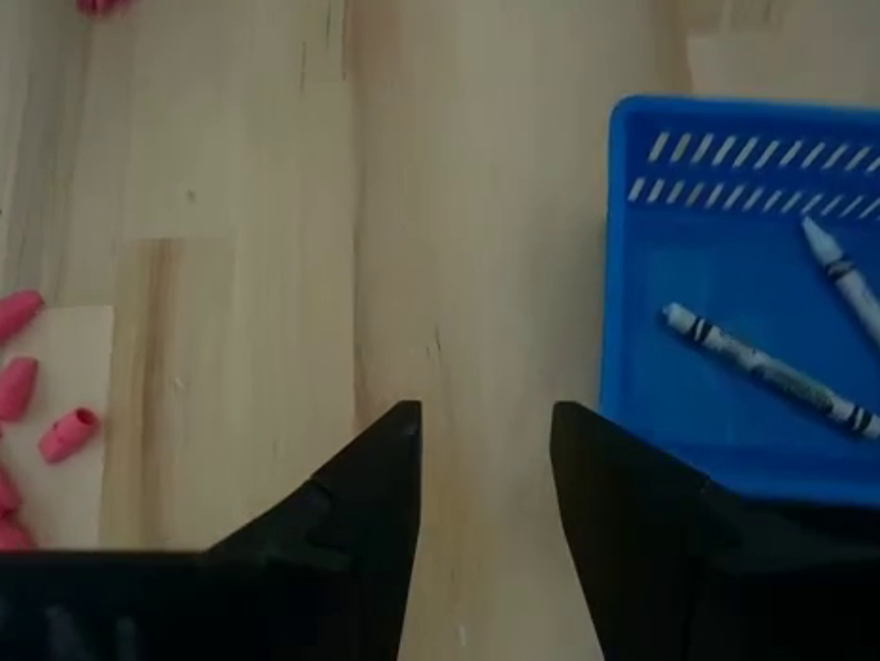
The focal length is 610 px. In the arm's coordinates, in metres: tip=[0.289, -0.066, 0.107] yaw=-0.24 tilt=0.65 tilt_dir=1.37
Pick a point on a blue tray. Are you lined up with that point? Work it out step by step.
Blue tray: at (816, 452)
Going straight down, the gripper lands at: (481, 474)
Error right in the picture ≈ 0.116 m
Error up in the picture ≈ 0.006 m
Picture right, in the arm's axes = (cos(yaw), sin(yaw)) = (cos(-0.24), sin(-0.24)) = (0.971, -0.238)
Picture up, in the arm's axes = (-sin(yaw), cos(yaw)) = (0.238, 0.971)
Move = error right * picture right + error up * picture up = 0.116 * (0.971, -0.238) + 0.006 * (0.238, 0.971) = (0.114, -0.022) m
Goal = tip + move = (0.289, -0.066) + (0.114, -0.022) = (0.403, -0.088) m
Length of the move = sqrt(0.114^2 + (-0.022)^2) = 0.116 m
Lined up (within 0.02 m)? 0.116 >= 0.02, so no
